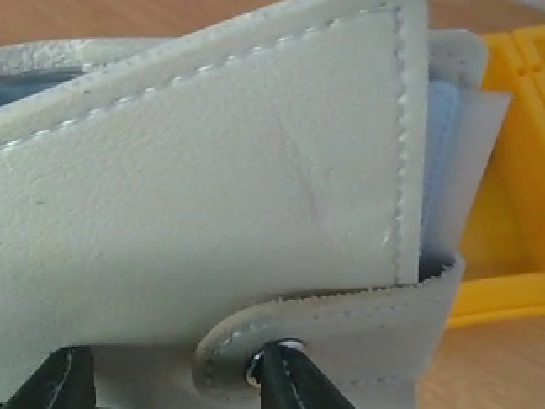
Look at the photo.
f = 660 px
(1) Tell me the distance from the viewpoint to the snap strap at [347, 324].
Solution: 9.9 cm
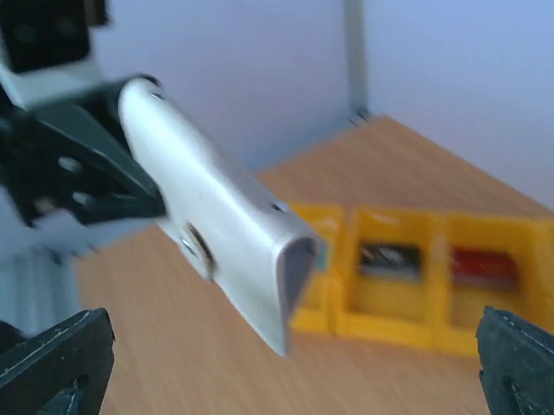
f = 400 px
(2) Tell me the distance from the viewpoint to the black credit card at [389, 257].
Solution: 56.9 cm
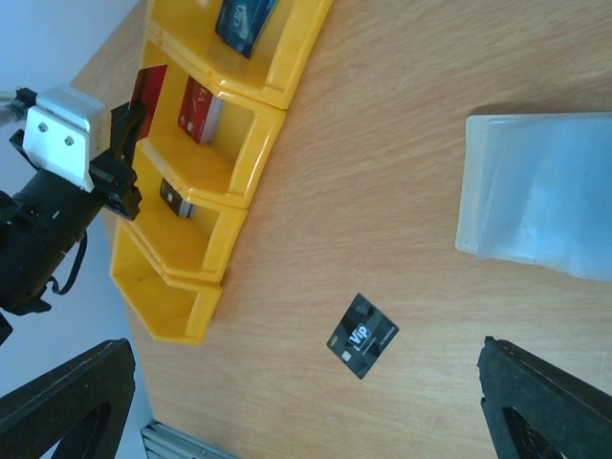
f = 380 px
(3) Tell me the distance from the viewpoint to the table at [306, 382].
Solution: 45.5 cm
